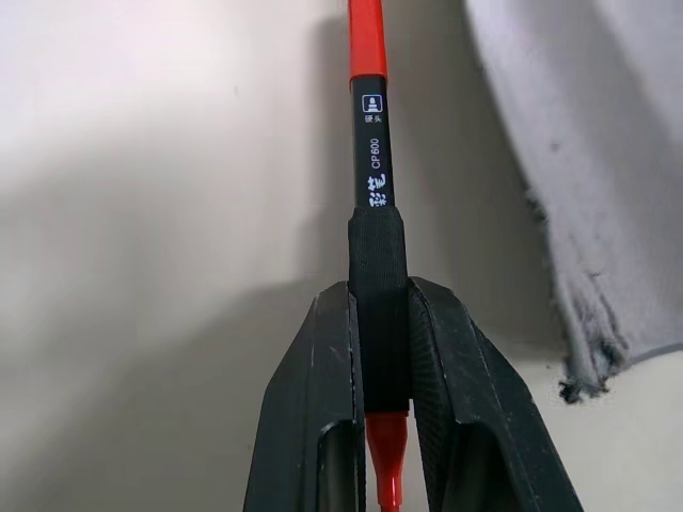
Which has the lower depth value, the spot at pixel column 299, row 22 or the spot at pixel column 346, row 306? The spot at pixel column 346, row 306.
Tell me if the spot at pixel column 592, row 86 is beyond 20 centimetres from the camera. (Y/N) N.
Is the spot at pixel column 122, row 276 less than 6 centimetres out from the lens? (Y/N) N.
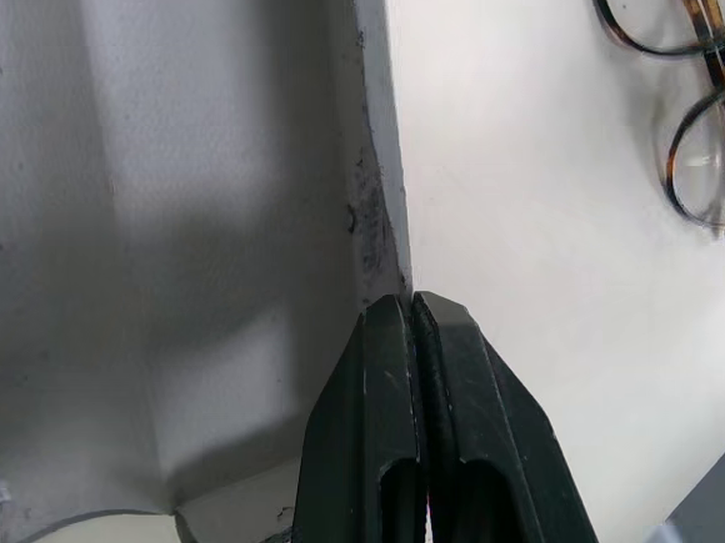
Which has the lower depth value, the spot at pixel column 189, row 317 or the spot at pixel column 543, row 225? The spot at pixel column 189, row 317.
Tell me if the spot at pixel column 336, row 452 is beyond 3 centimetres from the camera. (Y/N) Y.
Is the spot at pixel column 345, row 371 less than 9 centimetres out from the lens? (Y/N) Y.
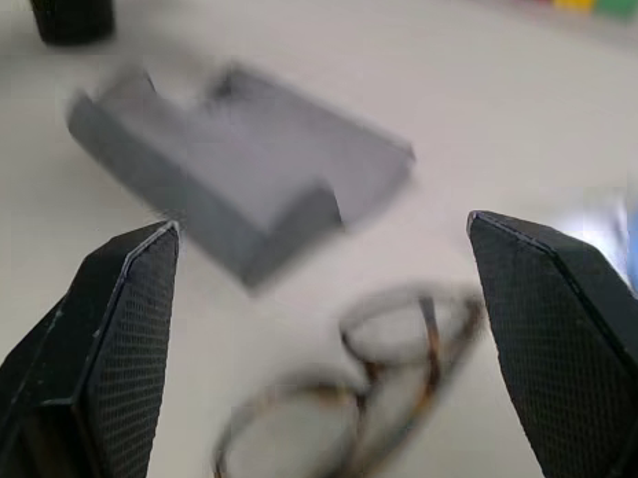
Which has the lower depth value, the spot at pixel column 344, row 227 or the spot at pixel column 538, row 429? The spot at pixel column 538, row 429.
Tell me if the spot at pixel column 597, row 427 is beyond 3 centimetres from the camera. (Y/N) Y.
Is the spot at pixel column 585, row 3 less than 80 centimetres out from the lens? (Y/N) Y.
